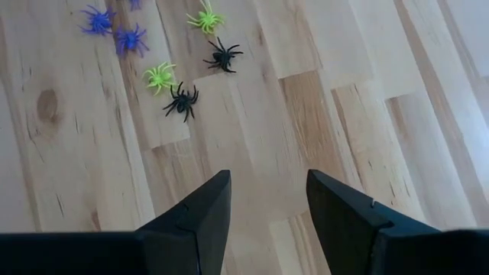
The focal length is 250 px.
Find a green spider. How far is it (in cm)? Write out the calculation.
Location: (160, 79)
Edges: (157, 67), (166, 87)
Size in pixels = sqrt((166 - 157)^2 + (87 - 67)^2) = 22 px
Actual size: about 2.0 cm
Distance from the camera = focal length * actual size / size in pixels = 250 * 2.0 / 22 = 22.7 cm
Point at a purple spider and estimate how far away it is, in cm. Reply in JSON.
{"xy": [127, 37], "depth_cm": 22.1}
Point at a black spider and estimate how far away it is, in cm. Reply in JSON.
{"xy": [223, 56], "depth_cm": 22.3}
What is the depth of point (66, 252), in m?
0.034
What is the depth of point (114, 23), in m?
0.222
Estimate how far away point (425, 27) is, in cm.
24.1
